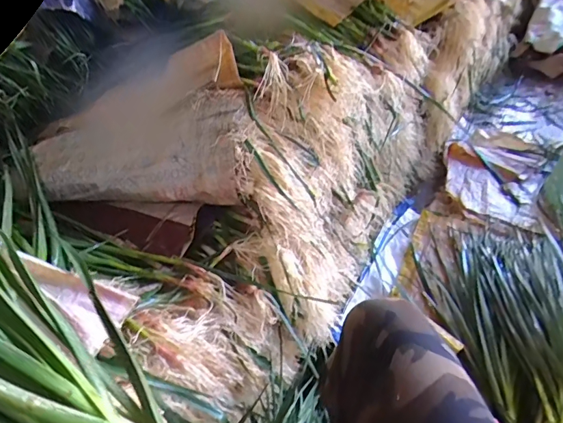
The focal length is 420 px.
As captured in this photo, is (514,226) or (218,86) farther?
(514,226)

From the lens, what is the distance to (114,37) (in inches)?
39.92

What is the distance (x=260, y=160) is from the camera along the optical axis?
24.95 inches

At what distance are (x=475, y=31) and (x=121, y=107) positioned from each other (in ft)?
3.29

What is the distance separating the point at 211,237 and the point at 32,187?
0.29 meters

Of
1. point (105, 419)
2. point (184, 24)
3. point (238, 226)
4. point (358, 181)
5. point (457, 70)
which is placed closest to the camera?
point (105, 419)

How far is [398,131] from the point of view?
41.49 inches

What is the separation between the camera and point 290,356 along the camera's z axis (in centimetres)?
72.5

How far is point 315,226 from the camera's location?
27.59 inches

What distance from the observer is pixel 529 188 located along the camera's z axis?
125.6 centimetres

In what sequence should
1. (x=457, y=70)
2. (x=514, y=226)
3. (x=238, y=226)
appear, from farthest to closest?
(x=457, y=70), (x=514, y=226), (x=238, y=226)

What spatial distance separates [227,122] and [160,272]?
244mm

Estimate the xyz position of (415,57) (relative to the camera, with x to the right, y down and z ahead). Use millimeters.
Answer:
(305, -352, 967)

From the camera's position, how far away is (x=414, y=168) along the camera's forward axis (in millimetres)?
1341

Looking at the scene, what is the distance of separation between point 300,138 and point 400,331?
0.36 meters

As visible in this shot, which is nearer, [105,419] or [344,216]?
[105,419]

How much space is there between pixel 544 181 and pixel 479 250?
44.5cm

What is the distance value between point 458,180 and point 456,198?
86 mm

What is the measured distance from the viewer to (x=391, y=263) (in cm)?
101.5

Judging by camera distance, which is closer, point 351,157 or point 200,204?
point 200,204

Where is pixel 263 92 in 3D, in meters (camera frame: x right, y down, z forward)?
(-0.030, -0.194, 0.693)

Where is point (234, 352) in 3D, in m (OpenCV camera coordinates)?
(-0.063, 0.187, 0.566)

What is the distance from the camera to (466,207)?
1182 mm
